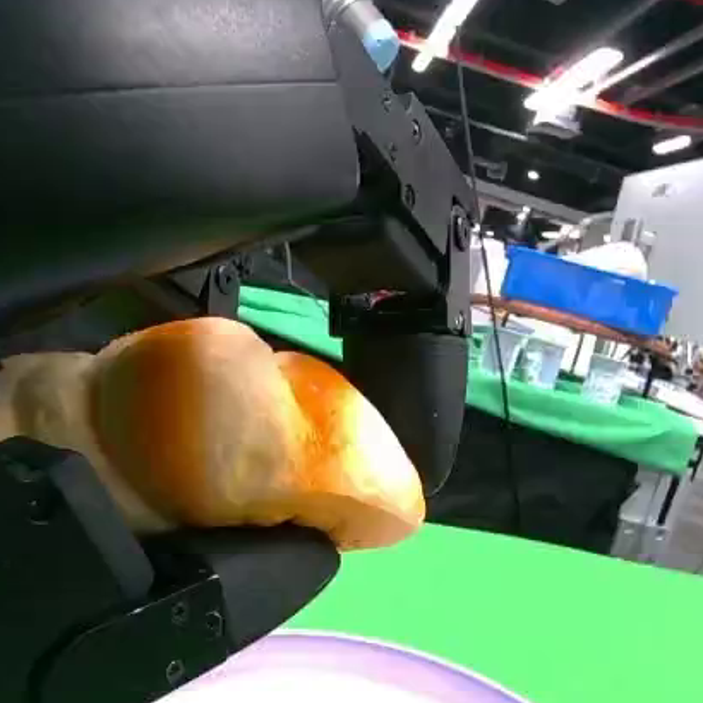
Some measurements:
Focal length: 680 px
[INFO] width across the blue bin @ (570, 294): 6.8 centimeters
[INFO] the blue bin @ (570, 294) real-world length: 22.4 centimeters
[INFO] range to the blue bin @ (570, 294): 93.7 centimeters
